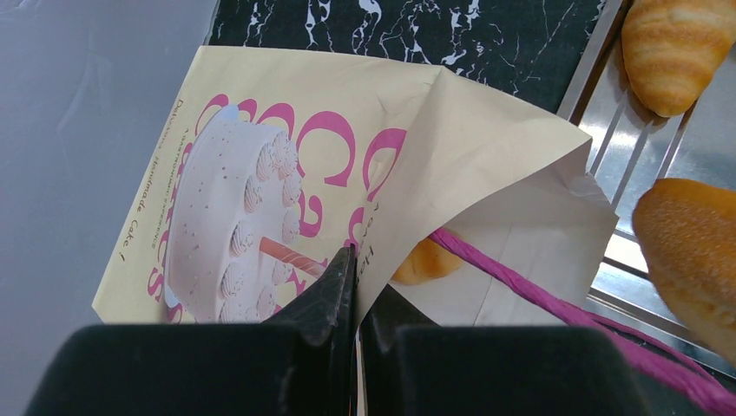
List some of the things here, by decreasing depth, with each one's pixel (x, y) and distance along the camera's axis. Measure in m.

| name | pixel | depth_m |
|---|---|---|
| metal tray | [633, 147] | 0.286 |
| golden bread roll | [673, 49] | 0.259 |

